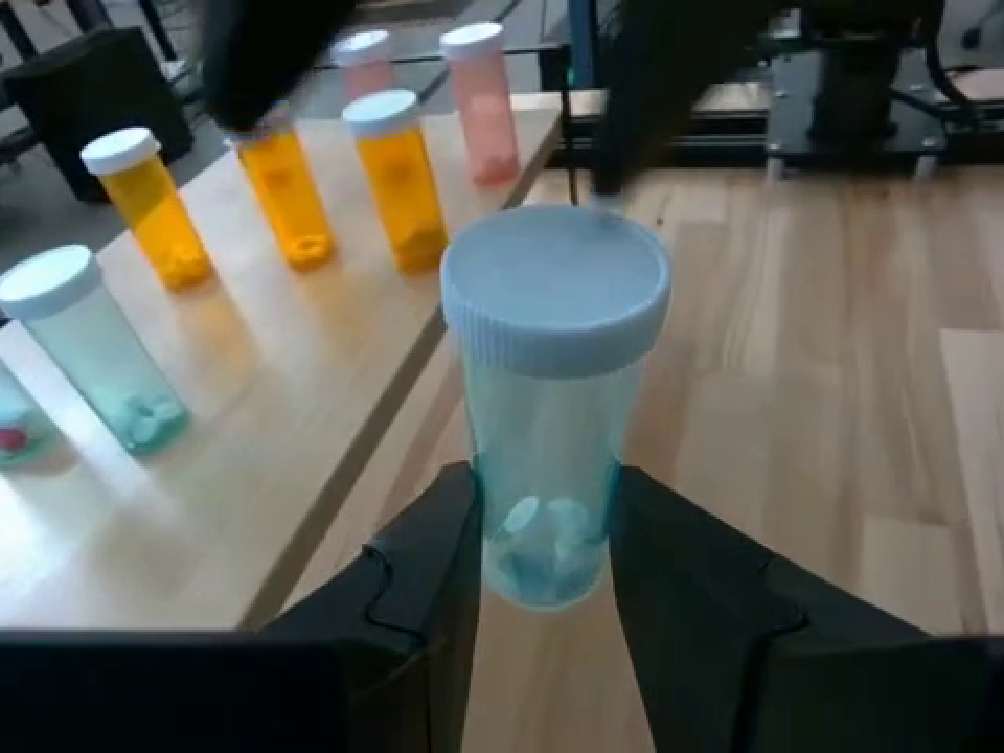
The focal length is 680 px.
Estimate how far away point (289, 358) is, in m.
0.236
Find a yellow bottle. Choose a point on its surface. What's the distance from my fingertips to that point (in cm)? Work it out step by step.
Where the fingertips would meet: at (556, 500), depth ≈ 11.0 cm
Yellow bottle: at (120, 157), depth ≈ 25.0 cm
Ahead = object depth - fingertip depth = 25.0 - 11.0 = 14.0 cm
Right of the fingertips ≈ -14.9 cm
Down from the fingertips ≈ -10.3 cm
Distance = √(ahead² + right² + down²) = √(14.0² + (-14.9)² + (-10.3)²) = 22.9 cm
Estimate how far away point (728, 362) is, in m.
0.401
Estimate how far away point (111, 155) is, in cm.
24.9
